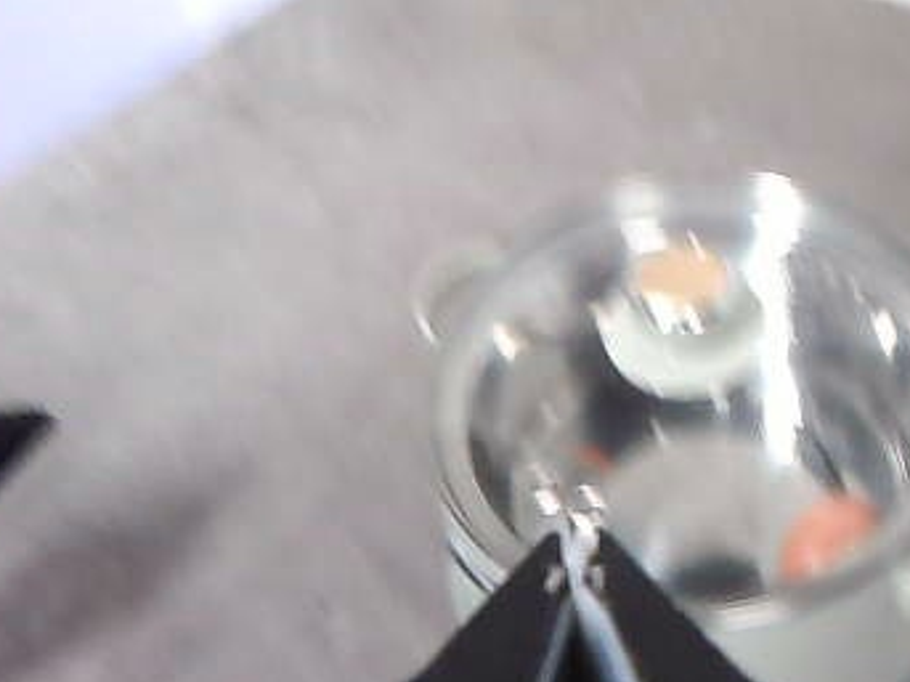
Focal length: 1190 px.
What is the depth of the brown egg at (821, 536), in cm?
52.5
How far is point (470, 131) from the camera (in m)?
0.880
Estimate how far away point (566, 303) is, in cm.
59.4
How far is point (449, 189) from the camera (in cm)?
83.8
